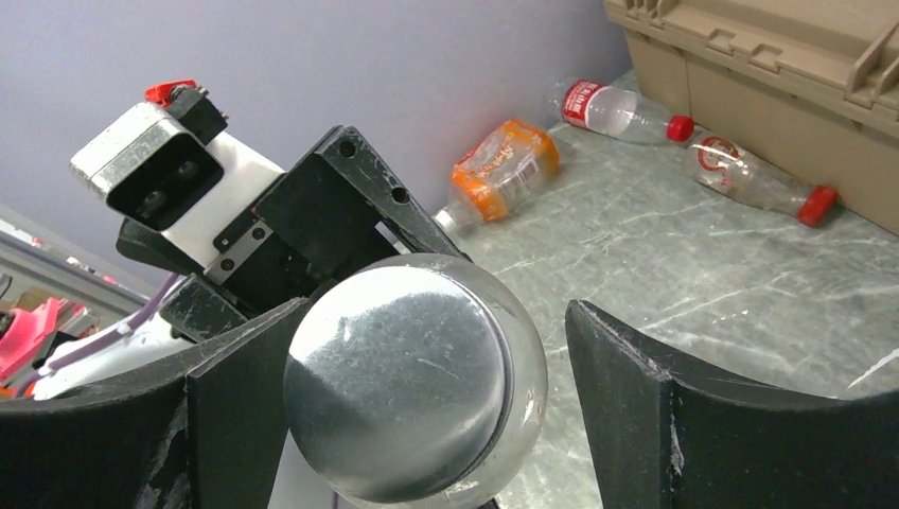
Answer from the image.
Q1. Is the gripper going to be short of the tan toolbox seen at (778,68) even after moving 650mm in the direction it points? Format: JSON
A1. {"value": false}

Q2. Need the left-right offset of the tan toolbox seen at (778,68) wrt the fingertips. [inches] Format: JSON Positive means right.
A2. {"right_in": 11.1}

